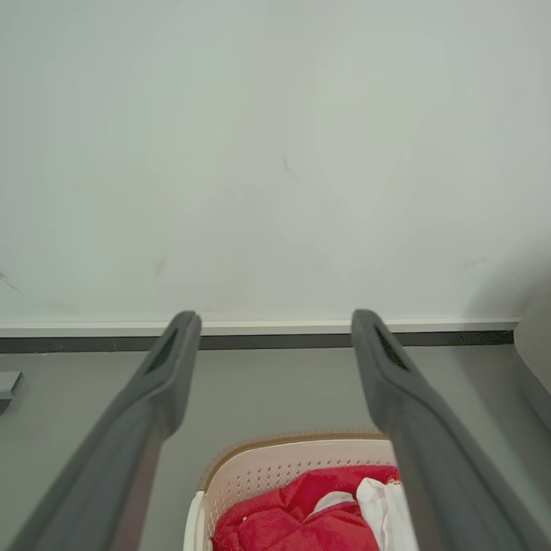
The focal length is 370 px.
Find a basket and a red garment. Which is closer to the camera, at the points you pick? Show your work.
Basket: at (257, 467), depth ≈ 44.7 cm
Red garment: at (268, 523), depth ≈ 40.5 cm
Comparison: 40.5 < 44.7
Closer: red garment
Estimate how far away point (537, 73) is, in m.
0.501
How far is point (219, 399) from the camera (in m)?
0.656
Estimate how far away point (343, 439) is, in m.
0.445
